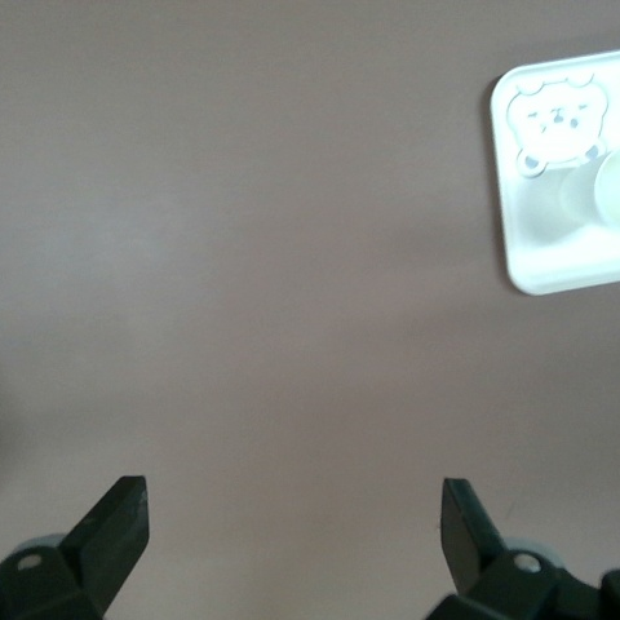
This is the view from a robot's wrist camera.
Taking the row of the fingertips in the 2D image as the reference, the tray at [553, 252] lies above it.
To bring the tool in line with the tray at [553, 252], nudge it right.
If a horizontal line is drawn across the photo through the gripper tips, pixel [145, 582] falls below it.
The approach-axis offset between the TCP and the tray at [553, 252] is 35.8 centimeters.
